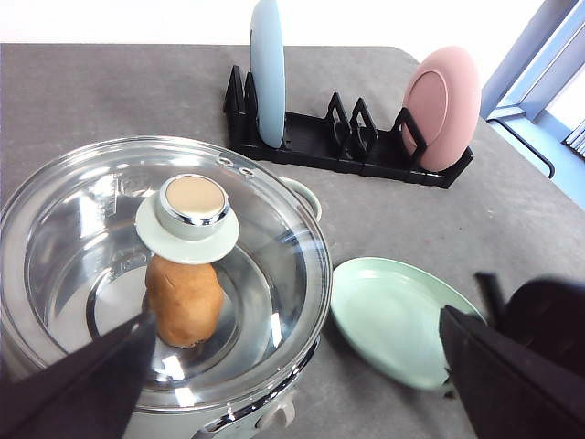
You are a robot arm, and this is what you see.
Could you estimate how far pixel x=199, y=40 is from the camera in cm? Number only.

81.0

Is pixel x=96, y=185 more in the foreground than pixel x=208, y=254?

no

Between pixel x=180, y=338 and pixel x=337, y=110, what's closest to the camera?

pixel x=180, y=338

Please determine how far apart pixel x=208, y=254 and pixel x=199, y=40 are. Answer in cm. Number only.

65.6

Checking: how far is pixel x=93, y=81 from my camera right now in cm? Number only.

62.9

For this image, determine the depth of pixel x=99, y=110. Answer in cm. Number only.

59.3

